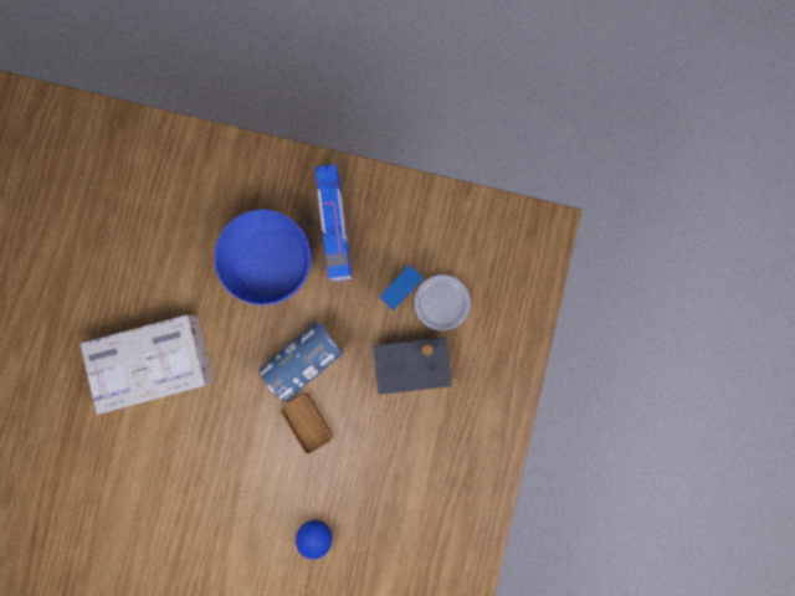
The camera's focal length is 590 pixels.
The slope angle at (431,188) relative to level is 0°.
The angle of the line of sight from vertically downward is 3°.
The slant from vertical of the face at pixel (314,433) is 90°.
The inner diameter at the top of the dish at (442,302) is 8 centimetres.
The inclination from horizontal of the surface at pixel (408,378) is 1°.
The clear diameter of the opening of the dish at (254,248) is 14 centimetres.
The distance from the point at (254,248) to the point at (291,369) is 21 centimetres.
